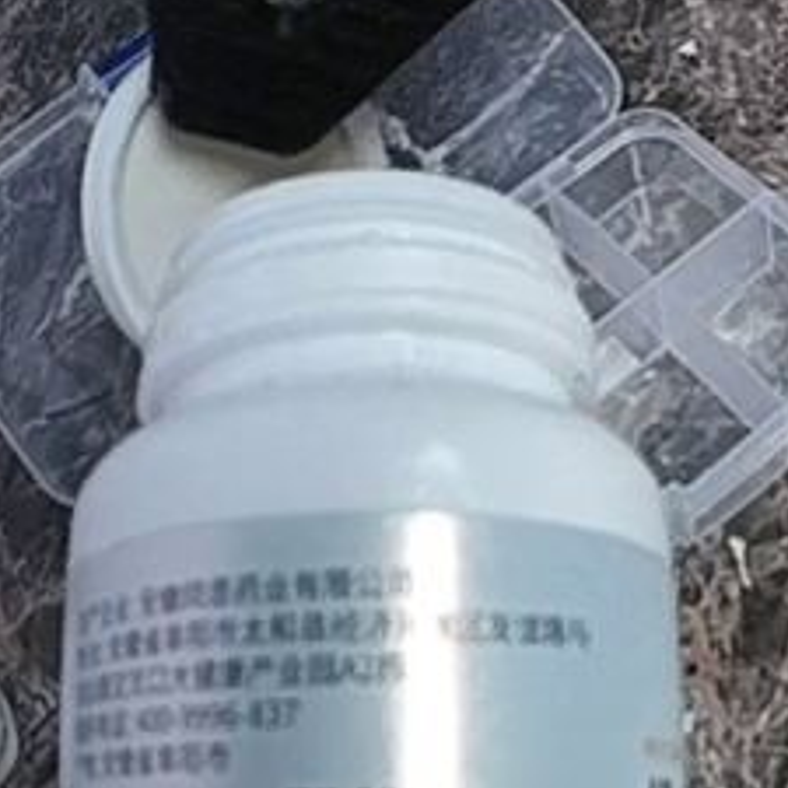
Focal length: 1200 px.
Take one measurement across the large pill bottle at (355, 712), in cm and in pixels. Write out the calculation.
Physical size ≈ 4.4 cm
Edge pixels: (61, 712), (681, 712)
Size in the image = 681 - 61 = 620 px
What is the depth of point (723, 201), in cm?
20.9
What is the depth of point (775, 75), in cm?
22.0
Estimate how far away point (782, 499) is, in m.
0.181
